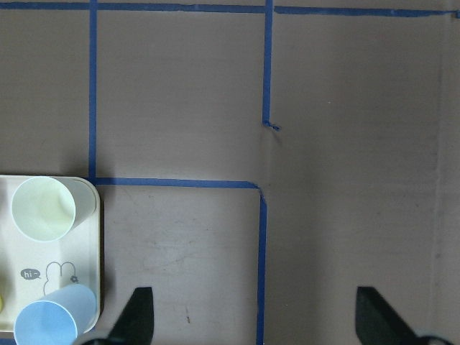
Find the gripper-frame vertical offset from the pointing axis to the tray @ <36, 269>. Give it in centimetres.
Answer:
It's 11.4 cm down in the gripper's frame.
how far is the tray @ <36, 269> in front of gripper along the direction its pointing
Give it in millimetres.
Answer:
About 302 mm along the axis.
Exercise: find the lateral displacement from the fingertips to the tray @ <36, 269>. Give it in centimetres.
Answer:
Best guess: 29.5 cm to the left.
